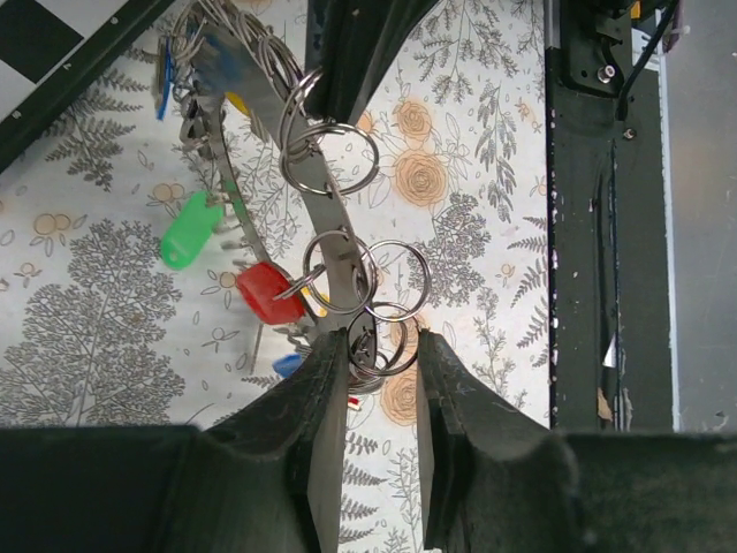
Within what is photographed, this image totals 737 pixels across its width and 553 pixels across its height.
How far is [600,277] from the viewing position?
1.265ft

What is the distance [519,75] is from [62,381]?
0.370 metres

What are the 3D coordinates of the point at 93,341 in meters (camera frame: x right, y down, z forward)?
(-0.145, 0.035, 0.269)

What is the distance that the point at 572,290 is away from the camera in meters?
0.375

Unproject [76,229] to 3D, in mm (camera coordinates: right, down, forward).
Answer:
(-156, -25, 273)

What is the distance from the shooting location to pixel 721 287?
429 mm

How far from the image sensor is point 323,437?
0.073m

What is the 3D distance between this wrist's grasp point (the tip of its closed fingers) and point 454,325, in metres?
0.198

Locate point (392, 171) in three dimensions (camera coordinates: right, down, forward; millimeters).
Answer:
(17, -72, 338)

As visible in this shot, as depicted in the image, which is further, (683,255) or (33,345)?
(683,255)

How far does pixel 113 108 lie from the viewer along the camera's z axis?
0.937 feet

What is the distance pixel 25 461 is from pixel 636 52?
0.518 meters

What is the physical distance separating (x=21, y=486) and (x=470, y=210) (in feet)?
1.122

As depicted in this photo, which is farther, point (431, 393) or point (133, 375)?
point (133, 375)

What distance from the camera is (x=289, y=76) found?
130 millimetres

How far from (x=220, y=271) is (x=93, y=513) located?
273mm

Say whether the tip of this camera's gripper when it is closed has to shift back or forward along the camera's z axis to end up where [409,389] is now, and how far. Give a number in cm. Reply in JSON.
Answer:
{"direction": "forward", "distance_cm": 17.5}

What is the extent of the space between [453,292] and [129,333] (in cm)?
20.1

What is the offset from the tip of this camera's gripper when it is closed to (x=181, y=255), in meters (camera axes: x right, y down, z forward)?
(-0.111, -0.032, 0.134)

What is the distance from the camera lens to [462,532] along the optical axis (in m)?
0.057

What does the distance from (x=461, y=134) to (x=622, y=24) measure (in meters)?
0.197

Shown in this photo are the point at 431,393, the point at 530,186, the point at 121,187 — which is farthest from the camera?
the point at 530,186

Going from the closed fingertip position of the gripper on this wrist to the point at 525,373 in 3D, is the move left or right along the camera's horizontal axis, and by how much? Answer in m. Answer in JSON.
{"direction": "right", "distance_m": 0.109}

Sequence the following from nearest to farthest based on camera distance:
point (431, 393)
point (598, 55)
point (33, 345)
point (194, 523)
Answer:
point (194, 523), point (431, 393), point (33, 345), point (598, 55)

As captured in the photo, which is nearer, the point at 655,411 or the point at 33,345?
the point at 33,345

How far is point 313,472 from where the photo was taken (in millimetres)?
63

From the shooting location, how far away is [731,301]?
0.432 metres
